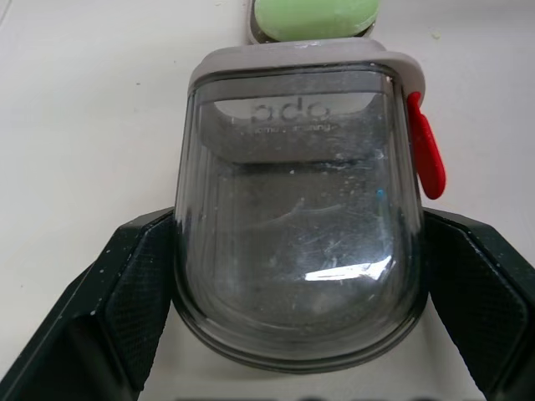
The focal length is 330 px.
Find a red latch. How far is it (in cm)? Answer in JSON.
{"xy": [430, 166], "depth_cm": 9.5}
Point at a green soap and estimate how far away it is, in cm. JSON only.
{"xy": [285, 20], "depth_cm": 12.7}
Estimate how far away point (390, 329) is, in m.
0.074
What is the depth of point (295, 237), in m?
0.078
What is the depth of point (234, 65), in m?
0.094
